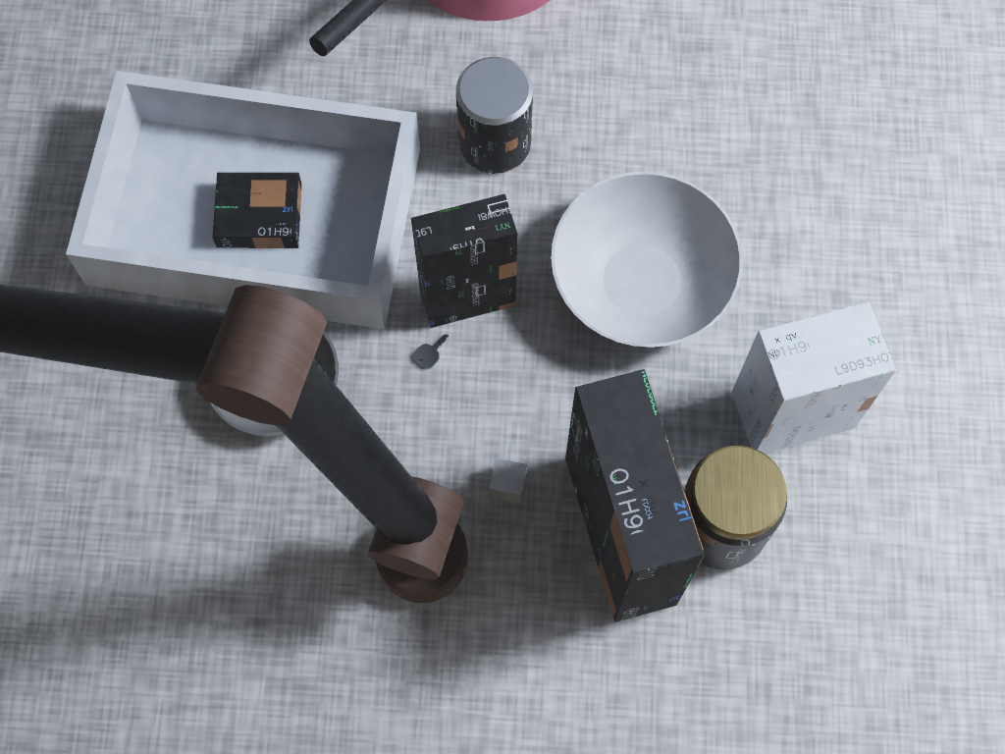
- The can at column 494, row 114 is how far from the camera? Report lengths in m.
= 1.46
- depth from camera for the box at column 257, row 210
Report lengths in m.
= 1.52
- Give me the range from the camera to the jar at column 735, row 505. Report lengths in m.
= 1.33
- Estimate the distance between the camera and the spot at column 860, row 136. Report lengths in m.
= 1.58
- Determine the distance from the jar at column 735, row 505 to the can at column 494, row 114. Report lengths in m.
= 0.44
